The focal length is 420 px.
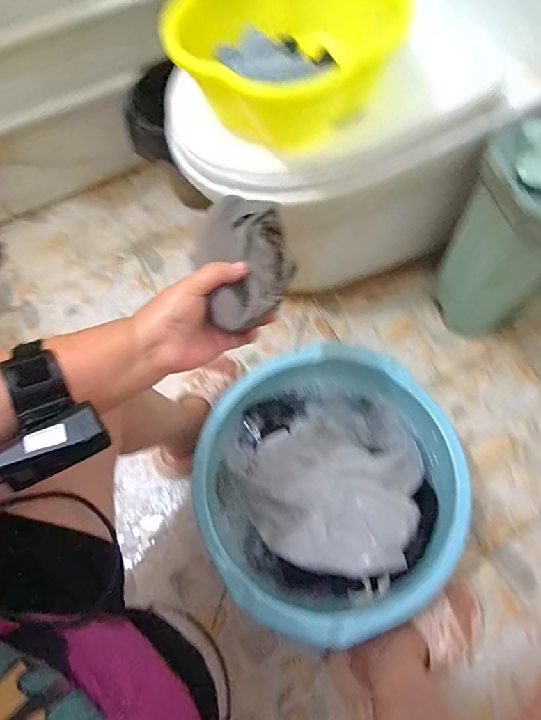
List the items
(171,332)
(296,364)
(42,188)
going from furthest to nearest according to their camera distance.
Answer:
1. (42,188)
2. (296,364)
3. (171,332)

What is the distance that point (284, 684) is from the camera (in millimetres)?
660

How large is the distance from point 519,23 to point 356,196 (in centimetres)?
31.5

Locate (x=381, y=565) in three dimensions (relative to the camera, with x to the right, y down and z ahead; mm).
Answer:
(152, 283, 576)

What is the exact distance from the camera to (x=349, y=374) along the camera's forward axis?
28.12 inches

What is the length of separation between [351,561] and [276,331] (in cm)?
48.5

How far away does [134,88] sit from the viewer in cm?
90.4

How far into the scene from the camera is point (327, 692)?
2.046 ft

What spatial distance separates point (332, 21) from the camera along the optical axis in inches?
22.60

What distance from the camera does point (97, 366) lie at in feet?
1.048

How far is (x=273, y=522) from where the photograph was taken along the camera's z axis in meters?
0.624

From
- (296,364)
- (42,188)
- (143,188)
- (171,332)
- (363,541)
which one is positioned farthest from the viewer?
(143,188)

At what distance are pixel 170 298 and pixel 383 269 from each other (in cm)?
69.3

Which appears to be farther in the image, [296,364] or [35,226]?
[35,226]

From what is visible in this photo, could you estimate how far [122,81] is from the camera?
88.9 centimetres

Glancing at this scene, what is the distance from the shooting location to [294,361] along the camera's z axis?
70.3cm

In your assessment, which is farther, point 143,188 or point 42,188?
point 143,188

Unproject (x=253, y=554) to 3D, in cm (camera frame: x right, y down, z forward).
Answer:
(-2.5, 29.0, 62.8)

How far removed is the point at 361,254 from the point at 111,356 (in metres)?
0.657

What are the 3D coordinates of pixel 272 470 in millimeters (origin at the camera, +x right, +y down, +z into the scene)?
(4, 174, 659)

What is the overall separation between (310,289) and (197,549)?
22.20 inches

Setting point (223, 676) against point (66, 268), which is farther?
point (66, 268)

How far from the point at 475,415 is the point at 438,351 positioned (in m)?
0.149
